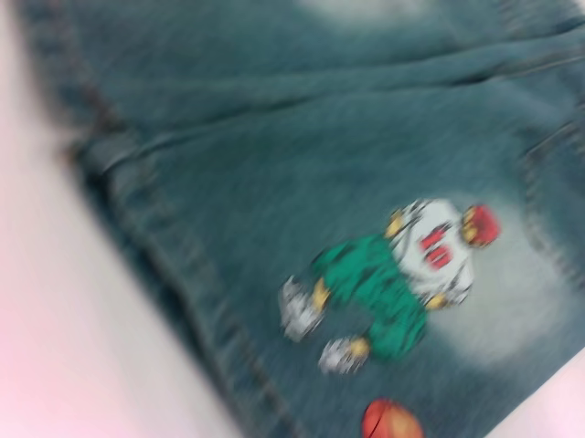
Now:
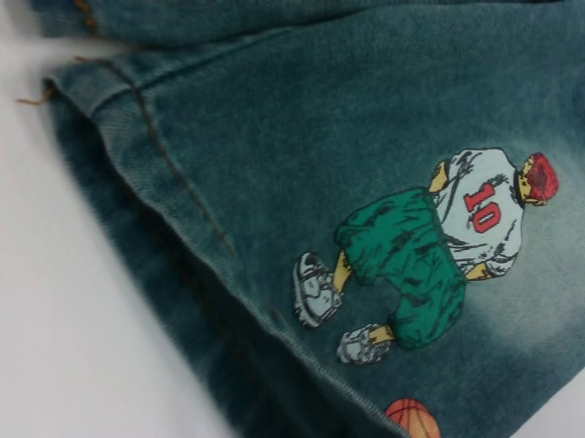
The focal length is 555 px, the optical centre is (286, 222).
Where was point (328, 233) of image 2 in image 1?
[304, 265]
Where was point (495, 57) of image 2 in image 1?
[427, 127]
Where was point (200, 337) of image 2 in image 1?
[205, 345]
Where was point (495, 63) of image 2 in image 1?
[429, 132]
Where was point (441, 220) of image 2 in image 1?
[400, 259]
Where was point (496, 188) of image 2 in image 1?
[446, 232]
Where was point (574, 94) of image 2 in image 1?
[505, 157]
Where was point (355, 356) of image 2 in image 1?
[335, 365]
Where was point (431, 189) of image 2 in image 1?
[387, 234]
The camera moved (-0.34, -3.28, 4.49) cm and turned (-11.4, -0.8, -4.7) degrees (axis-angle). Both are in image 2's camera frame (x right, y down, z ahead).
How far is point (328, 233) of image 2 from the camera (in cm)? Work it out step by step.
Match in image 1: (304, 265)
Lens distortion: small
Corrected for the turn = (304, 265) rotated by (11.4, 0.8, 4.7) degrees = (313, 156)
Shift in y = 156 - 233 = -77 px
Pixels from centre = 156 - 222 = -66 px
Depth = (focal length · move down - pixels from centre · move ahead) / shift = (555 · (-3.28) - (-66) · 4.49) / (-77) = (-1820.4 - (-296.34)) / (-77) = -1524.06 / (-77) = 19.8 cm
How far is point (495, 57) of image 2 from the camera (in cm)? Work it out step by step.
Match in image 1: (427, 127)
Lens distortion: small
Corrected for the turn = (427, 127) rotated by (11.4, 0.8, 4.7) degrees = (456, 20)
Shift in x = 456 - 495 = -39 px
Pixels from centre = 456 - 286 = 170 px
Depth = (focal length · move right - pixels from centre · move ahead) / shift = (555 · (-0.34) - 170 · 4.49) / (-39) = (-188.7 - 763.3) / (-39) = -952 / (-39) = 24.4 cm
